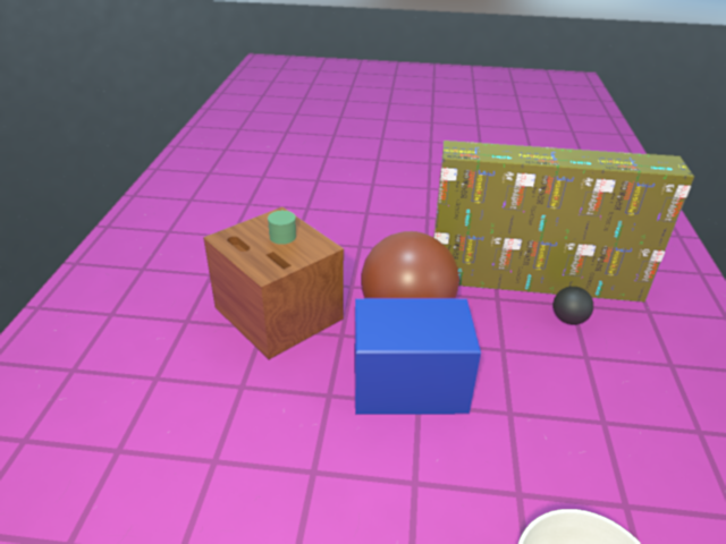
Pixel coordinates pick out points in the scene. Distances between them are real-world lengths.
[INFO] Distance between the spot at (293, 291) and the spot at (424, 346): 9.5 centimetres
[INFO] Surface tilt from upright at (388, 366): 0 degrees
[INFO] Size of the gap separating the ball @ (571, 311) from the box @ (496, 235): 1.5 centimetres
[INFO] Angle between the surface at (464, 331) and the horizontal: 0 degrees
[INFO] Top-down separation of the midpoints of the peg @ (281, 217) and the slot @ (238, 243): 2.9 centimetres
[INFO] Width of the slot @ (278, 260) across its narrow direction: 0.6 centimetres
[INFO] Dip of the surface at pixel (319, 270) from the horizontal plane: 90 degrees
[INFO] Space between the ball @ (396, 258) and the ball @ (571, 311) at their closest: 7.0 centimetres
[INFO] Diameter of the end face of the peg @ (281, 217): 1.8 centimetres
